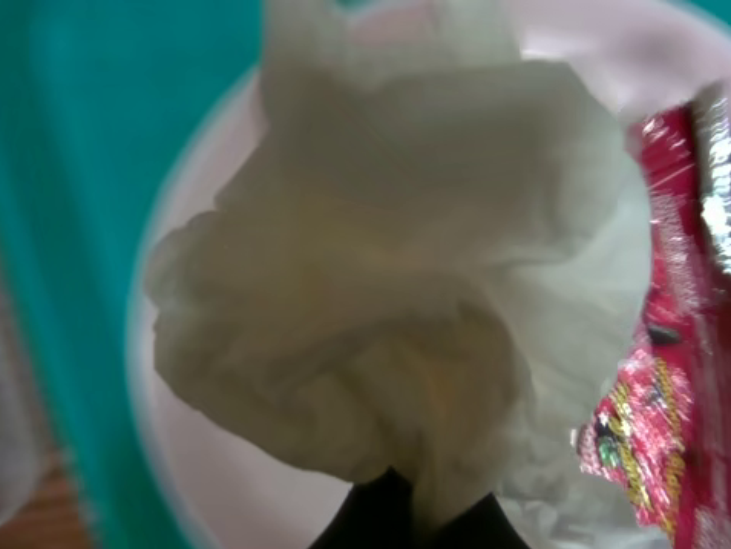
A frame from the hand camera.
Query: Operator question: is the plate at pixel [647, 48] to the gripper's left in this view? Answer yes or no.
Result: no
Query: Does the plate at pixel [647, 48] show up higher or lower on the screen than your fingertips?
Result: higher
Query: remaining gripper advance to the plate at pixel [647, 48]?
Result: around 56 millimetres
